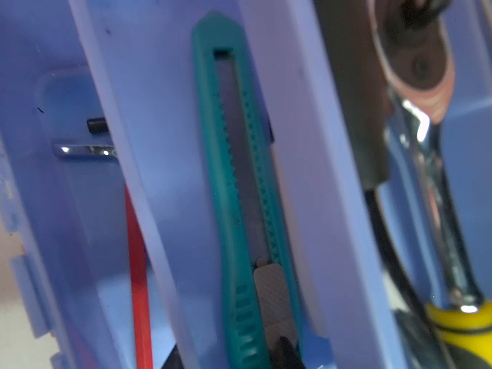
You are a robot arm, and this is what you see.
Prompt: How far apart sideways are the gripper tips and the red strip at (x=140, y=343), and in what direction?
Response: Left 5.8 cm

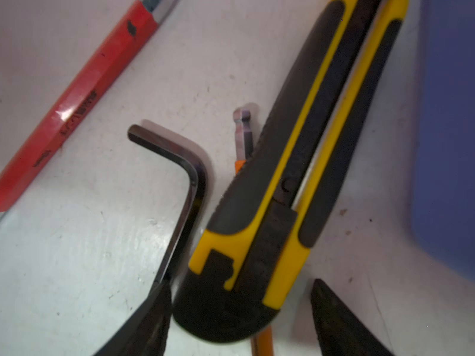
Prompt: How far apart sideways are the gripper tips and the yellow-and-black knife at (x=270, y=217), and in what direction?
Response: Right 1.2 cm

